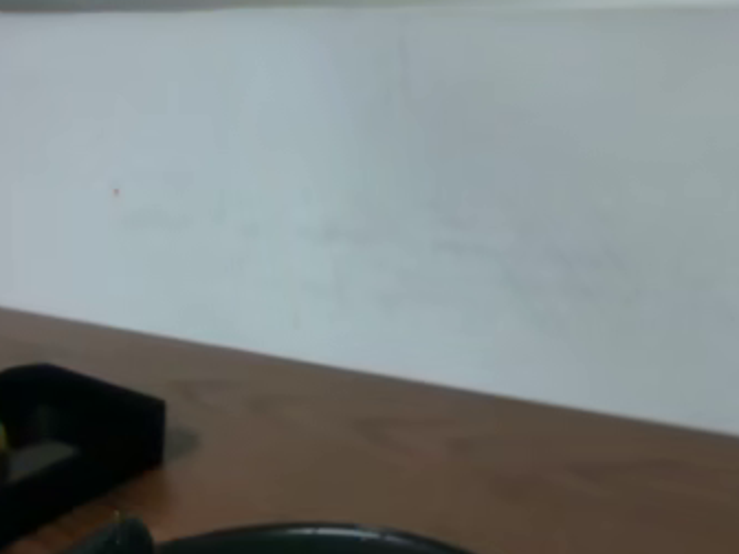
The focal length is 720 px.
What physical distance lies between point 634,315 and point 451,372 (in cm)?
18.8

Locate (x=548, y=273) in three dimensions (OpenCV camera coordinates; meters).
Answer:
(0.160, -0.003, 0.619)

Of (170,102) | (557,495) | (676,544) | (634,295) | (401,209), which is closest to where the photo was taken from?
(676,544)

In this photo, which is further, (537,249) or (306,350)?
(306,350)

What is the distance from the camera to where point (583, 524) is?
0.465m

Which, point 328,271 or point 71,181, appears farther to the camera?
point 71,181

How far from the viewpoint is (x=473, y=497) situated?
0.505 metres

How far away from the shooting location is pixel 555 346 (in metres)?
0.630

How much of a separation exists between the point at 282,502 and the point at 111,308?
1.508 feet

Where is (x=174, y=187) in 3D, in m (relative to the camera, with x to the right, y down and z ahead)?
(-0.201, -0.093, 0.802)

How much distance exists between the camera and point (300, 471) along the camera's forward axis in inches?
21.86

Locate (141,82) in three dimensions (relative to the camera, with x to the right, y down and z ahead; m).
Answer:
(-0.230, -0.200, 0.790)

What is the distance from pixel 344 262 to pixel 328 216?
0.047m

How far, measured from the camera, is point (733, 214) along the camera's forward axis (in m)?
0.533

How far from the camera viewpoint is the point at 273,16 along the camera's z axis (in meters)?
0.696

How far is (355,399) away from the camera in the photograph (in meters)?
0.677

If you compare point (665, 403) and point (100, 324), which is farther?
point (100, 324)

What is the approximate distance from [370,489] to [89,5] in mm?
593

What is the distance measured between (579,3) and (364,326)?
361mm

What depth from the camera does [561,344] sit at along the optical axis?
627 millimetres

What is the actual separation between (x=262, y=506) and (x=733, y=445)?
1.241ft

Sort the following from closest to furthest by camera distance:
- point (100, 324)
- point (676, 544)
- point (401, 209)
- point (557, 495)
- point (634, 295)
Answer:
point (676, 544) < point (557, 495) < point (634, 295) < point (401, 209) < point (100, 324)

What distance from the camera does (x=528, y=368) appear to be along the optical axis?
64.8 centimetres
